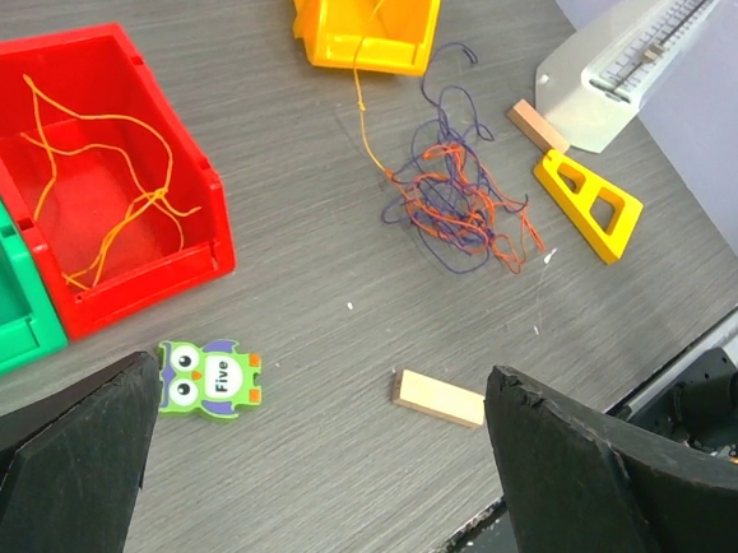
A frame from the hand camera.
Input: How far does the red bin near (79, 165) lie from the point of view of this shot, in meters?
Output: about 0.407 m
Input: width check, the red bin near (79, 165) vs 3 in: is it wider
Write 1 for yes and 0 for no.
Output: 1
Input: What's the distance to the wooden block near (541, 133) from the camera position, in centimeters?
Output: about 60.0 cm
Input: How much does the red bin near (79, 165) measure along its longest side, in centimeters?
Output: about 18.4 cm
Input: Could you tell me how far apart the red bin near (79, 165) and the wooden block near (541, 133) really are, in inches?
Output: about 18.4 in
